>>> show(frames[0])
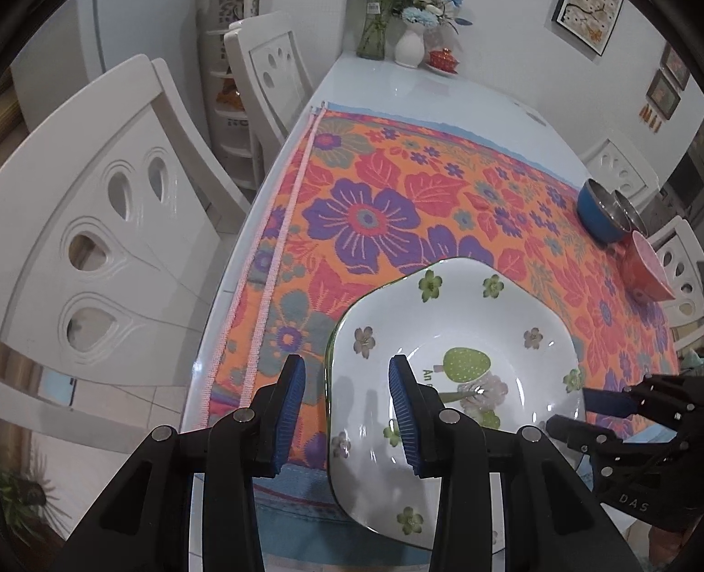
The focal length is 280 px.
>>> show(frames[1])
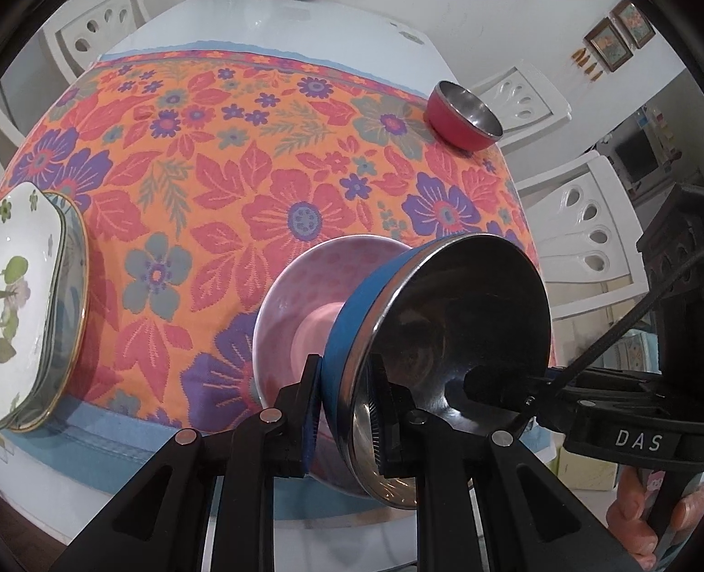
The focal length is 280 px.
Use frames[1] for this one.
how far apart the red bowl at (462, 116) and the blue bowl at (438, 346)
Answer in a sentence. A string stretched from the red bowl at (462, 116) to the blue bowl at (438, 346) would measure 0.301 meters.
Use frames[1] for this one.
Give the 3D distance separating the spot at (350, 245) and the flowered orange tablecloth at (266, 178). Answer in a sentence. The distance of the spot at (350, 245) from the flowered orange tablecloth at (266, 178) is about 0.123 meters.
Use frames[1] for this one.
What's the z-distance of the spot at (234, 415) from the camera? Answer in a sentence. In camera coordinates, the spot at (234, 415) has a depth of 0.160 meters.
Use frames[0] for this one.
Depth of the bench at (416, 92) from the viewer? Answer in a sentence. Along the camera's viewing axis, the bench at (416, 92) is 0.530 meters out.
